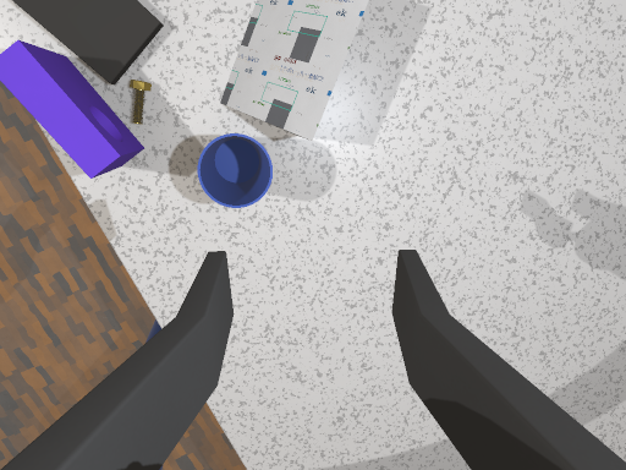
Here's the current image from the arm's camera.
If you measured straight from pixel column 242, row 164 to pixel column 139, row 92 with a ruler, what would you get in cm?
13 cm

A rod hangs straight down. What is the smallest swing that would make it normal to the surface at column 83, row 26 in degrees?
0°

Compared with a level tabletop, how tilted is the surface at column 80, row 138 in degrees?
0°

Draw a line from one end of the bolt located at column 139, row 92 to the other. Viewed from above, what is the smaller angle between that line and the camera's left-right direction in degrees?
80°

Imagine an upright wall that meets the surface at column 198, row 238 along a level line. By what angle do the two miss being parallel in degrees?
90°

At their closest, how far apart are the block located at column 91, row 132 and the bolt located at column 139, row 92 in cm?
1 cm

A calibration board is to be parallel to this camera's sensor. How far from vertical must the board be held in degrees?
73°

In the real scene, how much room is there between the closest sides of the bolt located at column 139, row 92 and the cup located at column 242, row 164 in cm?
8 cm

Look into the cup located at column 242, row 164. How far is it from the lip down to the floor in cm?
10 cm

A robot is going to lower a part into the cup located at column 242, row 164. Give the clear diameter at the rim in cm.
6 cm

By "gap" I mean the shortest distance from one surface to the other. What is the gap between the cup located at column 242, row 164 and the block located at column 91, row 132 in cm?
7 cm

